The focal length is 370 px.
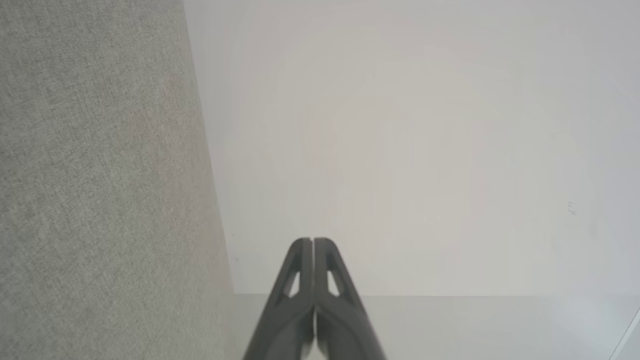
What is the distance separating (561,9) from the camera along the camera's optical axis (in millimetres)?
509

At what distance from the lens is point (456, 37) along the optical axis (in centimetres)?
55.7

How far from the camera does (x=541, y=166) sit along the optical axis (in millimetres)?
639

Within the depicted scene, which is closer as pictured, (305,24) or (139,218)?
(139,218)

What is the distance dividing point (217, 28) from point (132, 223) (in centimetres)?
42.3

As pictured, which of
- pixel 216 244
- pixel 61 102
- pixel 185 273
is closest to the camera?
pixel 61 102

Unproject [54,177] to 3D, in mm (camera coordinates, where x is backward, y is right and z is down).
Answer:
(-174, -129, -1)

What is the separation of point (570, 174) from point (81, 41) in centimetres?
72.8

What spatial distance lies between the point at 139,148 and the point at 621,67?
0.658 metres

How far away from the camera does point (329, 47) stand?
1.883ft

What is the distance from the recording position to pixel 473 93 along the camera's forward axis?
23.42 inches

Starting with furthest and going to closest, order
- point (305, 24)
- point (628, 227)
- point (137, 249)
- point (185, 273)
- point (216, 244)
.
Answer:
point (628, 227) → point (305, 24) → point (216, 244) → point (185, 273) → point (137, 249)

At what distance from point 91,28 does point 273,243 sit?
0.599 metres

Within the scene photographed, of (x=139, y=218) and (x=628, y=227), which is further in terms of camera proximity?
(x=628, y=227)

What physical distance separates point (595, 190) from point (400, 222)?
35.2 cm

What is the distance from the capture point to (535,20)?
0.529 m

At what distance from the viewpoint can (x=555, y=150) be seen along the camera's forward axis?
0.622 meters

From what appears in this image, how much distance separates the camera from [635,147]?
0.600m

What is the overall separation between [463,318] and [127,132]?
2.769 feet

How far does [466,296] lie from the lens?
0.805m

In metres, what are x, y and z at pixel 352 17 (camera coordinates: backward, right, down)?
(-0.553, 0.049, -0.245)

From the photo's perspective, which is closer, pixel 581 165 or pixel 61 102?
pixel 61 102

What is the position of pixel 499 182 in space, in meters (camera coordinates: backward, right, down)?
(-0.663, 0.327, 0.004)
